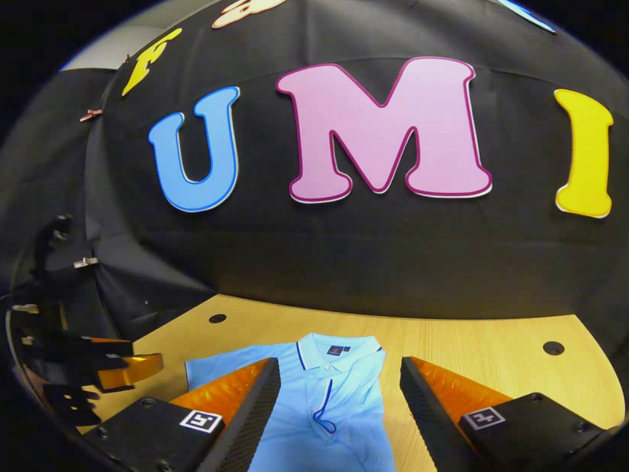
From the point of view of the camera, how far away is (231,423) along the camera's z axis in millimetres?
64

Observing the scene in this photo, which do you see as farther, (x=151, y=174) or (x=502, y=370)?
(x=151, y=174)

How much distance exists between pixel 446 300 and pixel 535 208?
290 mm

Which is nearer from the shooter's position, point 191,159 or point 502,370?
point 502,370

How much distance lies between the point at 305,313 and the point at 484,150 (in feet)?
1.914

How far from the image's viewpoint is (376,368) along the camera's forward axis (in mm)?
373

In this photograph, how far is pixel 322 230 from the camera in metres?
0.486

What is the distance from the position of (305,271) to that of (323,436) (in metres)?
0.394

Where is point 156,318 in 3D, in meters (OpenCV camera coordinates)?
(-0.618, 0.335, 0.746)

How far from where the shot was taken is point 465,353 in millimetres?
354

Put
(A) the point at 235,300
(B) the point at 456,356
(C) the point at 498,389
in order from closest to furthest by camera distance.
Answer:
(C) the point at 498,389
(B) the point at 456,356
(A) the point at 235,300

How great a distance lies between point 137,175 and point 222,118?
0.971ft

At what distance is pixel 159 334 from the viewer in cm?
52.6

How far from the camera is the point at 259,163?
46.9cm

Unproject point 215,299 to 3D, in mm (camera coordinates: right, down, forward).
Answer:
(-328, 226, 730)

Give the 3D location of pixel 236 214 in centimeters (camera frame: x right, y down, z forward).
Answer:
(-17.7, -5.6, 53.5)

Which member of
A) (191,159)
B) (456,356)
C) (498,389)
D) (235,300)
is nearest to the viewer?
(498,389)

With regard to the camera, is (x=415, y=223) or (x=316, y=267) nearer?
(x=415, y=223)

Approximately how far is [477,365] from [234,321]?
578mm

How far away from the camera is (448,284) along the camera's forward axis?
437 mm

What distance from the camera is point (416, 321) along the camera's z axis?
1.645ft

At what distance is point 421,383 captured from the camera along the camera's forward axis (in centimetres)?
9.3

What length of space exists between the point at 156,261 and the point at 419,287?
0.813 meters
